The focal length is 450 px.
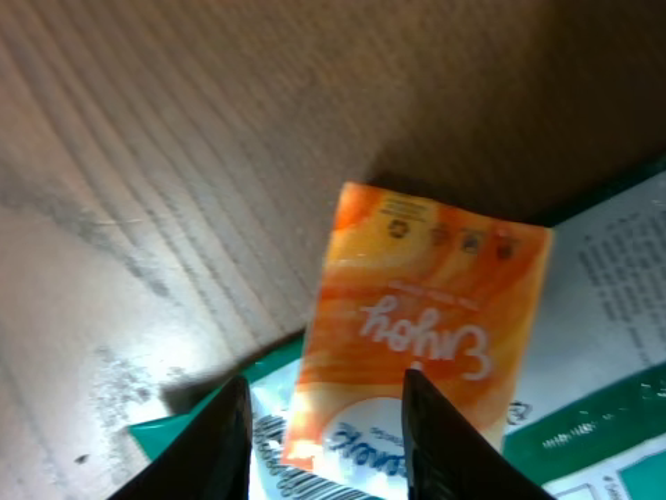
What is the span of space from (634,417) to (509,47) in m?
0.115

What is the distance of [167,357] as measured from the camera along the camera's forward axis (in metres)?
0.147

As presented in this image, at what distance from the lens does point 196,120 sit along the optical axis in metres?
0.138

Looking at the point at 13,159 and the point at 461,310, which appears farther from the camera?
the point at 13,159

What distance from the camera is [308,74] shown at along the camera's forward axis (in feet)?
0.444

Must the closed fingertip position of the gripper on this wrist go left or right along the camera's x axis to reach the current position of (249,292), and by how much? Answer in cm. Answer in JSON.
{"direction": "left", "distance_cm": 2.4}

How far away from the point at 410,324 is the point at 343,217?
0.031 m

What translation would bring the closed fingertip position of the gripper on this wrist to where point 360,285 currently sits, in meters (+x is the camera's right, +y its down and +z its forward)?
(0.010, -0.026, 0.016)

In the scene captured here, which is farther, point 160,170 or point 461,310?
point 160,170

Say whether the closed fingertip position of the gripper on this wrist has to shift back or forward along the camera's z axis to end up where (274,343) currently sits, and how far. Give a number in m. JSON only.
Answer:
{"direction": "forward", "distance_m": 0.051}

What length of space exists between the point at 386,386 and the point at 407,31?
0.101 metres

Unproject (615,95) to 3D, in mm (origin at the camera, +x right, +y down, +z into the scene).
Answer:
(83, -46, 134)

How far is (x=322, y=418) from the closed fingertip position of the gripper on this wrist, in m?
0.020

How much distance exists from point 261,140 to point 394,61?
0.046 m

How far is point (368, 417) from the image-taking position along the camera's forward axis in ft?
0.366

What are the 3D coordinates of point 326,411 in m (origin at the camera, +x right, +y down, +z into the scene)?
(-0.002, 0.041, 0.113)

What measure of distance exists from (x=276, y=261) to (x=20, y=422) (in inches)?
4.21

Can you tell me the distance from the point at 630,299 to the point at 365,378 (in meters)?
0.082

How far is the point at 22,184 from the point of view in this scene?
141 mm

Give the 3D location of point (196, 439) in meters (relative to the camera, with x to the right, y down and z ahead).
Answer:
(-0.020, 0.028, 0.066)

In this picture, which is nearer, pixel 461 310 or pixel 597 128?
pixel 461 310

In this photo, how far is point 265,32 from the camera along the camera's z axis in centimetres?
13.4

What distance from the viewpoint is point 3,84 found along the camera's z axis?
0.137 metres

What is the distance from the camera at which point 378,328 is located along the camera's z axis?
0.363ft

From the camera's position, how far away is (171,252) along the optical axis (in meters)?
0.143
